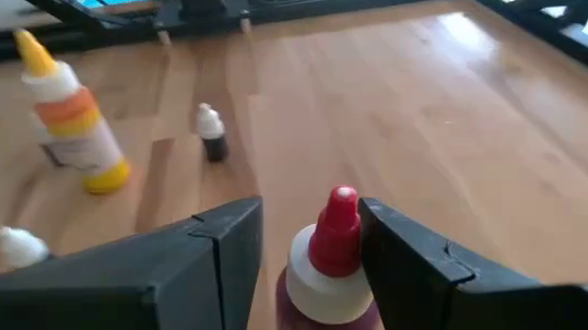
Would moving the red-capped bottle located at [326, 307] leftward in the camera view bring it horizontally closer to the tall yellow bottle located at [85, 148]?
yes
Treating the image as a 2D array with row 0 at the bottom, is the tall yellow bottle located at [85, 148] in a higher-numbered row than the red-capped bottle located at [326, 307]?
yes
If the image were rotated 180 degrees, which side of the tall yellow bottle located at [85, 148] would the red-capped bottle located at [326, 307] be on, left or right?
left
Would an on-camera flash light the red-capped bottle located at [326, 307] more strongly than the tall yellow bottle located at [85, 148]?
yes
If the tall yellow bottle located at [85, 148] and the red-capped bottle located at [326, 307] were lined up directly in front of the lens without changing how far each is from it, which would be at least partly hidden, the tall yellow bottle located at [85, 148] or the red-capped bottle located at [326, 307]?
the tall yellow bottle
